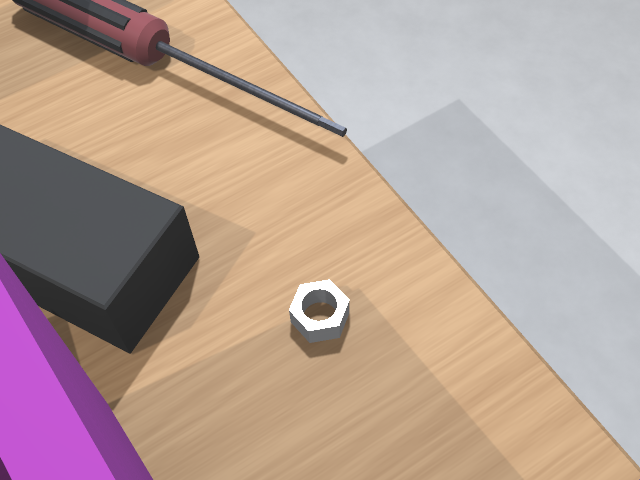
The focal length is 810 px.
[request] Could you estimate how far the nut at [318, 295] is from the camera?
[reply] The nut at [318, 295] has a depth from the camera of 24.8 cm.
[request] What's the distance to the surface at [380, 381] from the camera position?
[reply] From the lens, the surface at [380, 381] is about 23.7 cm away.
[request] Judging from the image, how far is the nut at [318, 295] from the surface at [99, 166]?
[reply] The real-world distance between the nut at [318, 295] and the surface at [99, 166] is approximately 9.6 cm.
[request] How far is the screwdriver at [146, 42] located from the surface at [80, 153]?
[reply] The distance of the screwdriver at [146, 42] from the surface at [80, 153] is about 4.8 cm.
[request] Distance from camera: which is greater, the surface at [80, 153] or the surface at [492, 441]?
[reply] Checking the surface at [80, 153] against the surface at [492, 441], the farther from the camera turns out to be the surface at [80, 153].
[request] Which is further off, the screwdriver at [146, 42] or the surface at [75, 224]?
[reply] In terms of distance to the camera, between the screwdriver at [146, 42] and the surface at [75, 224] the larger belongs to the screwdriver at [146, 42].
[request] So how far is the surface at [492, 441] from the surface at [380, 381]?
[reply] The 3D distance between the surface at [492, 441] and the surface at [380, 381] comes to 3.6 cm.
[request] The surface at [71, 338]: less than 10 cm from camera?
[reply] no
